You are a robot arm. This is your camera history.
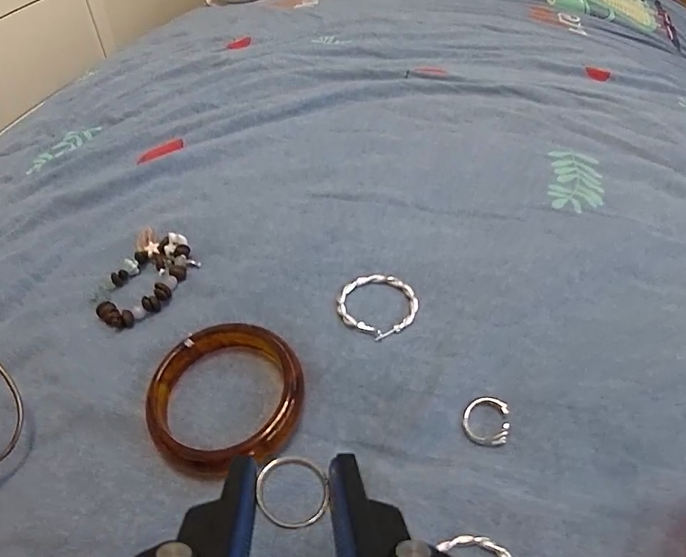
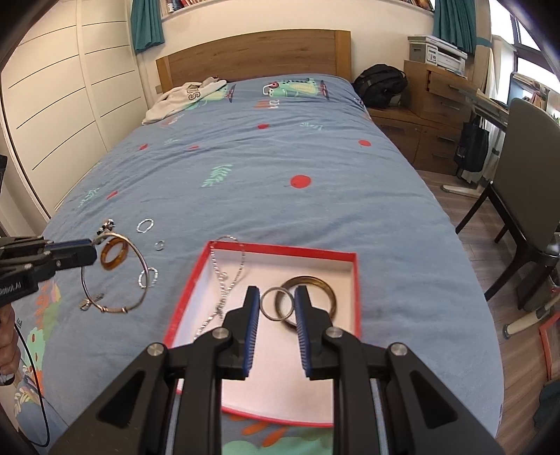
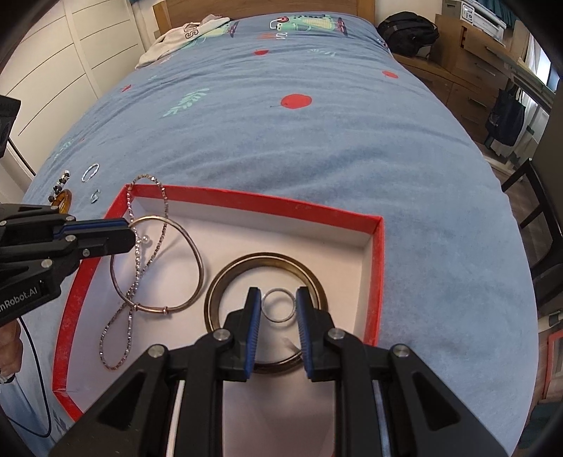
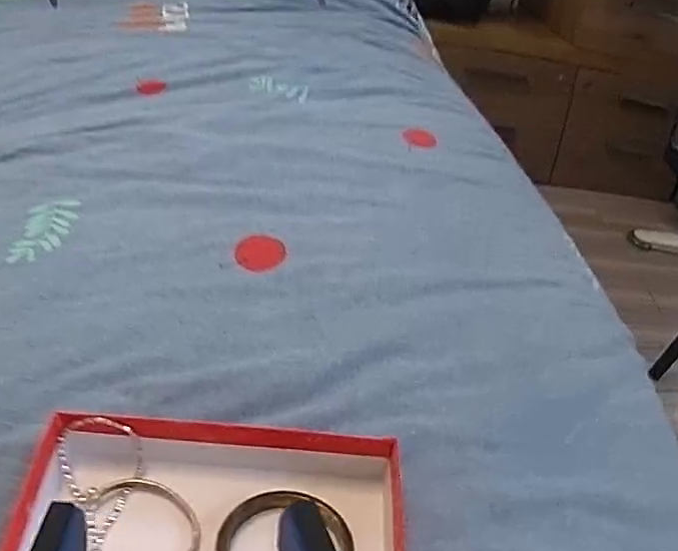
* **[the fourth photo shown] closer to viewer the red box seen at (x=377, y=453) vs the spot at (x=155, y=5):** red box seen at (x=377, y=453)
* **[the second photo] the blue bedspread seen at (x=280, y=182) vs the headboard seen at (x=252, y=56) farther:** headboard
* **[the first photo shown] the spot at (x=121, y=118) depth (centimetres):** 48
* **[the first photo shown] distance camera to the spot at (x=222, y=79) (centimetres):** 51
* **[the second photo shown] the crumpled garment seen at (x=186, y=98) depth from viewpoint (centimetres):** 109
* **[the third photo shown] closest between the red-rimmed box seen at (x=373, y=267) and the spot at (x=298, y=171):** red-rimmed box seen at (x=373, y=267)
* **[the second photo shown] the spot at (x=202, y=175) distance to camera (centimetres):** 50
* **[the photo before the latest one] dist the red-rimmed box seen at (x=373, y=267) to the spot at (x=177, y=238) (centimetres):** 15
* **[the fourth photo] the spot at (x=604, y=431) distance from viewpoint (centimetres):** 42
